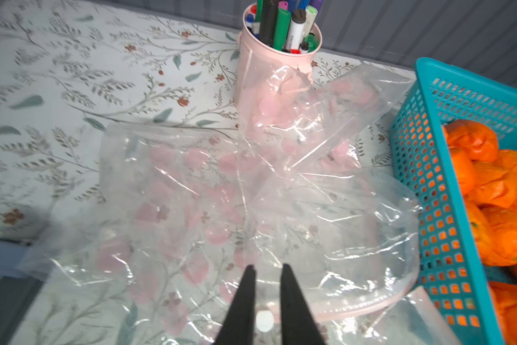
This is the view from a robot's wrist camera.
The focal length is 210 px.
forward distance from the jaw tips along the gripper's pointing direction to the larger orange @ (x=496, y=190): 7 inches
end effector lateral offset to the larger orange @ (x=496, y=190): Right 12 inches
